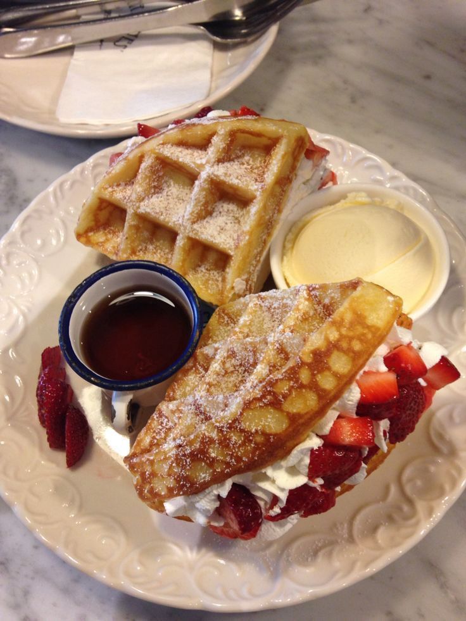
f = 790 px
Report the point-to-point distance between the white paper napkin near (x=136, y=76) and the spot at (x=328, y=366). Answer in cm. approximately 26.4 centimetres
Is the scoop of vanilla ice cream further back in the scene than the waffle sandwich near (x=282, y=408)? yes
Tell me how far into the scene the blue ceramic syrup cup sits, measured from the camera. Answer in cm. approximately 38.0 centimetres
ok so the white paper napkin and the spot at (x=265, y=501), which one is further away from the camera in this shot the white paper napkin
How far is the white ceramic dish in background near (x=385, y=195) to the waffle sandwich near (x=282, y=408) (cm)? approximately 13.9 centimetres
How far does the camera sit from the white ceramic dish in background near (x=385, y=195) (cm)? approximately 40.2 centimetres
